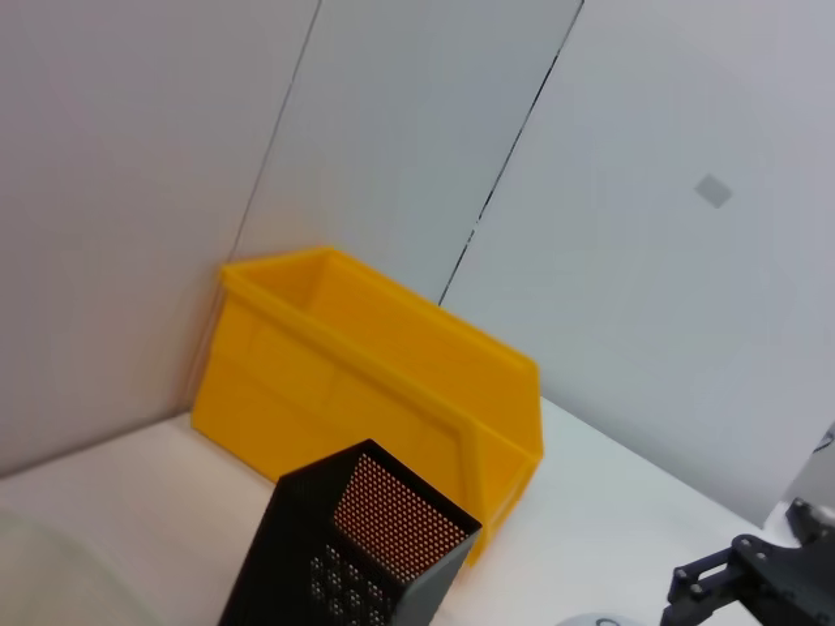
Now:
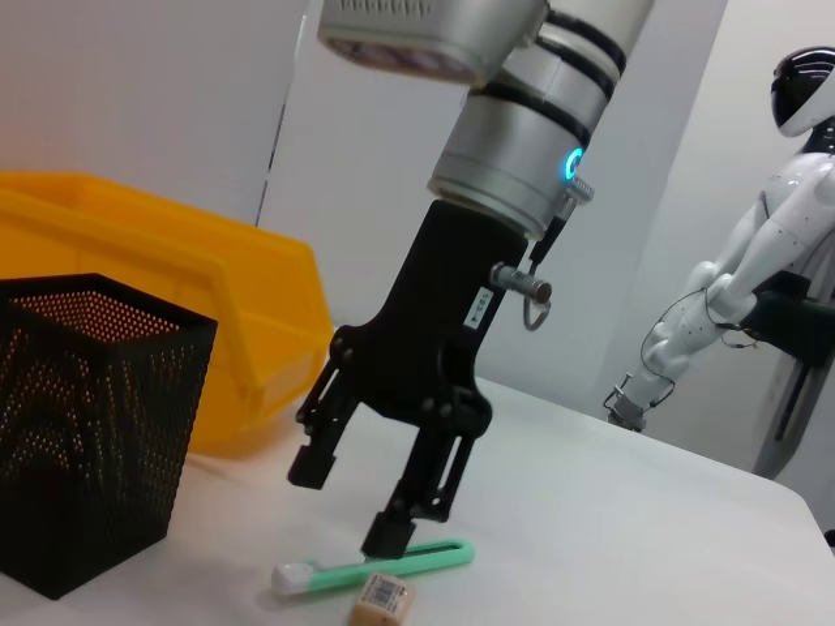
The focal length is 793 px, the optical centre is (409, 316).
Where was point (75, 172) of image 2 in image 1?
[325, 248]
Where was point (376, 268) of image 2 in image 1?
[571, 332]
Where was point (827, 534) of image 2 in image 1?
out of view
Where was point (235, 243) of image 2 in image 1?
[464, 345]
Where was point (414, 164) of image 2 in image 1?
[633, 238]
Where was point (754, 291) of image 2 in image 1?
out of view
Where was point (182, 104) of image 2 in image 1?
[423, 170]
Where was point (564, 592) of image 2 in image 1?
out of view
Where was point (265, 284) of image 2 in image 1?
[485, 391]
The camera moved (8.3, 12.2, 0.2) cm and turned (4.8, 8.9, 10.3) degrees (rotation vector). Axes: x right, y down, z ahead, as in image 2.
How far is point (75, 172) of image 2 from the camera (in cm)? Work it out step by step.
Same point in image 1: (325, 248)
Lens distortion: small
With the camera's turn undone = (325, 248) rotated by (-4.8, -8.9, -10.3) degrees = (193, 341)
Disparity in y = 341 - 172 = 169 px
Pixels from centre = 341 - 316 = 25 px
Depth = (focal length * move down - pixels from centre * move ahead) / disparity = (793 * 12.2 - 25 * 0.2) / 169 = (9674.6 - 5) / 169 = 9669.6 / 169 = 57.2 cm
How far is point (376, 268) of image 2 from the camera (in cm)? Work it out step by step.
Same point in image 1: (571, 332)
Lens distortion: small
With the camera's turn undone = (571, 332) rotated by (-4.8, -8.9, -10.3) degrees = (453, 380)
Disparity in y = 380 - 268 = 112 px
Pixels from centre = 380 - 316 = 64 px
Depth = (focal length * move down - pixels from centre * move ahead) / disparity = (793 * 12.2 - 64 * 0.2) / 112 = (9674.6 - 12.8) / 112 = 9661.8 / 112 = 86.3 cm
